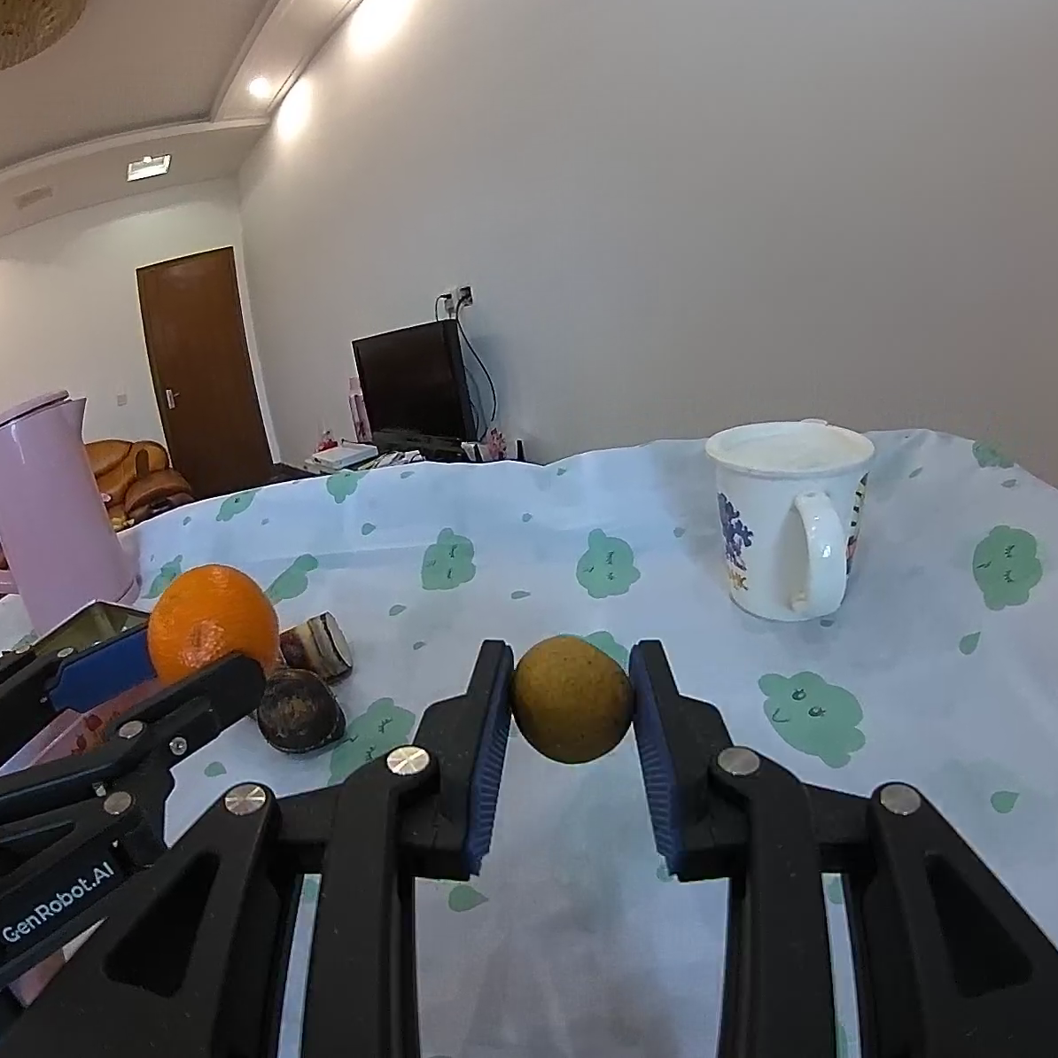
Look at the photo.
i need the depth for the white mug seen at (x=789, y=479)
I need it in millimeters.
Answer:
253 mm
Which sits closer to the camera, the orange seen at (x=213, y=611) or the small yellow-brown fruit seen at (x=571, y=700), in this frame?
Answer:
the small yellow-brown fruit
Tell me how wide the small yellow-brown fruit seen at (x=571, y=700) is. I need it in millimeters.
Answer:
26 mm
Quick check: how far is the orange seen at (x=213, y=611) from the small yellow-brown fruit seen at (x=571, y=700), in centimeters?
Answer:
10.9 cm
